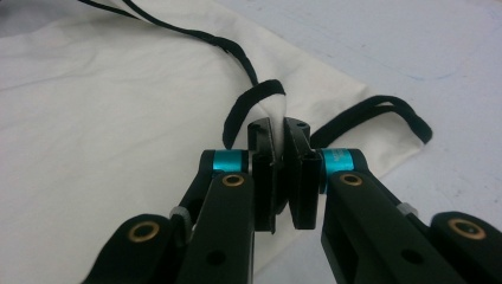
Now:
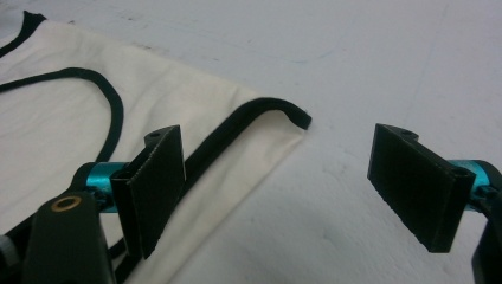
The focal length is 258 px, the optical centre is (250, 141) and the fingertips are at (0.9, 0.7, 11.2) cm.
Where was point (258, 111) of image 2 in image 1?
[381, 110]
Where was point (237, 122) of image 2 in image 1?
[360, 113]
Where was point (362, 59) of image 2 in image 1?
[485, 90]
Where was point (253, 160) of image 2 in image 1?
[370, 158]
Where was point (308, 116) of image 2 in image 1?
[430, 130]
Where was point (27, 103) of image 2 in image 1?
[156, 55]
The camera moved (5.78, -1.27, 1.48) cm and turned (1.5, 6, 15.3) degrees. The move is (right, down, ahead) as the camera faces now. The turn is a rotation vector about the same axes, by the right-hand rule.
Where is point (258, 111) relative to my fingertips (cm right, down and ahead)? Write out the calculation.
In image 1: (381, 110)
Lens distortion: small
With the camera's turn undone = (381, 110) rotated by (-1.5, -6, -15.3) degrees = (337, 90)
Shift in x = 337 - 258 = 79 px
Pixels from centre = 337 - 250 = 87 px
Depth = (focal length · move right - pixels from centre · move ahead) / shift = (258 · 5.78 - 87 · 1.48) / 79 = (1491.24 - 128.76) / 79 = 1362.48 / 79 = 17.2 cm
Right of the camera = (x - centre x) · depth / focal length = (258 - 250) · 17.2 / 258 = 0.5 cm
Down from the camera = (y - centre y) · depth / focal length = (111 - 141) · 17.2 / 258 = -2.0 cm
Offset = (right, down, depth) - fingertips = (0.5, -2.0, 17.2) - (0.9, 0.7, 11.2) = (-0.4, -2.7, 6.0) cm
Between the fingers? no
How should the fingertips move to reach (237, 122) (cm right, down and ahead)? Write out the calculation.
In image 1: (360, 113)
Lens distortion: small
With the camera's turn undone = (360, 113) rotated by (-1.5, -6, -15.3) degrees = (319, 97)
Shift in x = 319 - 237 = 82 px
Pixels from centre = 319 - 250 = 69 px
Depth = (focal length · move right - pixels from centre · move ahead) / shift = (258 · 5.78 - 69 · 1.48) / 82 = (1491.24 - 102.12) / 82 = 1389.12 / 82 = 16.9 cm
Right of the camera = (x - centre x) · depth / focal length = (237 - 250) · 16.9 / 258 = -0.9 cm
Down from the camera = (y - centre y) · depth / focal length = (122 - 141) · 16.9 / 258 = -1.2 cm
Offset = (right, down, depth) - fingertips = (-0.9, -1.2, 16.9) - (0.9, 0.7, 11.2) = (-1.8, -1.9, 5.7) cm
Between the fingers? no
